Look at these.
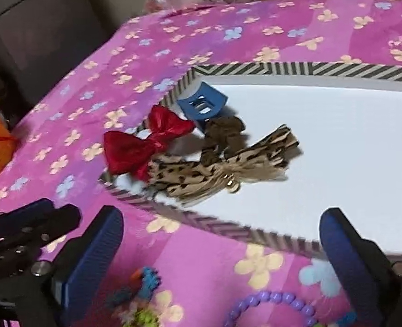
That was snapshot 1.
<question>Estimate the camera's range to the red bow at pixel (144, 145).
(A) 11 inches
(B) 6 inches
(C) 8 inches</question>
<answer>A</answer>
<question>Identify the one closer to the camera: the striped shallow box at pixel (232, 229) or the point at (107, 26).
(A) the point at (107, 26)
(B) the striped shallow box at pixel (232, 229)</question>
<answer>B</answer>
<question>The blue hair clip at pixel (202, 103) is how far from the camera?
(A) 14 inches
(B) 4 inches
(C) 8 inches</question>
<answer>A</answer>
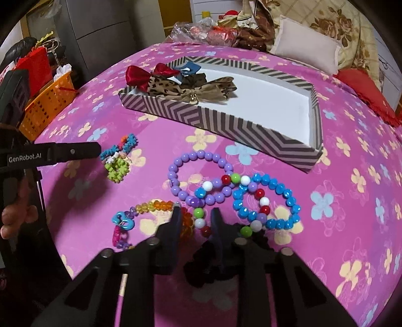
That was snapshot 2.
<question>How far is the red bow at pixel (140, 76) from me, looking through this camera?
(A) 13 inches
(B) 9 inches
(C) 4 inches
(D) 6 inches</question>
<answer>B</answer>
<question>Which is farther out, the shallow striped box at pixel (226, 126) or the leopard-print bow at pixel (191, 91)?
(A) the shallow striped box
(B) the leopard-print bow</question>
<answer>B</answer>
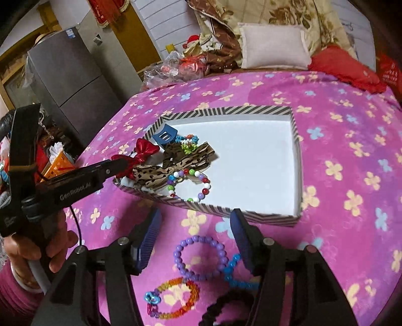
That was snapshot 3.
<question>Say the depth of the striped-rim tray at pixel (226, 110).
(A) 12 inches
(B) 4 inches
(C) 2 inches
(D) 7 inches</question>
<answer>A</answer>
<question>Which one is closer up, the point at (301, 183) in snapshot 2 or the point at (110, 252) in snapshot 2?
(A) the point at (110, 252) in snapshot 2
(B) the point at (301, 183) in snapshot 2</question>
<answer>A</answer>
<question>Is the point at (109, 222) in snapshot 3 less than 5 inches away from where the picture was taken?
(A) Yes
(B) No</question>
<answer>B</answer>
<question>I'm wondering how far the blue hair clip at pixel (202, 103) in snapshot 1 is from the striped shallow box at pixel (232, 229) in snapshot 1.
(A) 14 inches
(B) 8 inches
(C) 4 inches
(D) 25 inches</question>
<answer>B</answer>
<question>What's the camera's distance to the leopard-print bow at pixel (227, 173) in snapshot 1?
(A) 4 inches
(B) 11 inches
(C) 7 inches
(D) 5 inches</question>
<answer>B</answer>
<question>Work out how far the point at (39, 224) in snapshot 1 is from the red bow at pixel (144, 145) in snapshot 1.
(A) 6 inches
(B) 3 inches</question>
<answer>A</answer>
